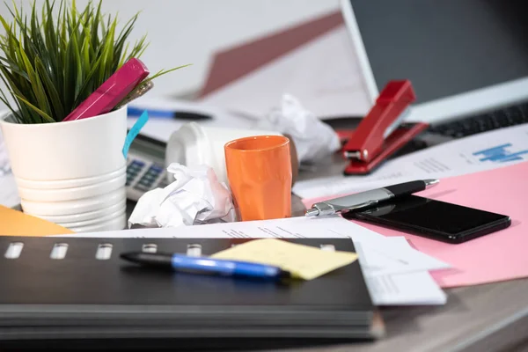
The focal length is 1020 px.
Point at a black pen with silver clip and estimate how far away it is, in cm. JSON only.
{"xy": [368, 197], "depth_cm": 92.0}
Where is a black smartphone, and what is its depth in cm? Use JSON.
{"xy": [433, 218], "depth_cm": 87.6}
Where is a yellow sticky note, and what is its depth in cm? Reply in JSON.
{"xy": [289, 256], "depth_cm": 76.1}
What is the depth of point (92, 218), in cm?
91.9
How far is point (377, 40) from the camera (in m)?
1.279
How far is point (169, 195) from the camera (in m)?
0.920
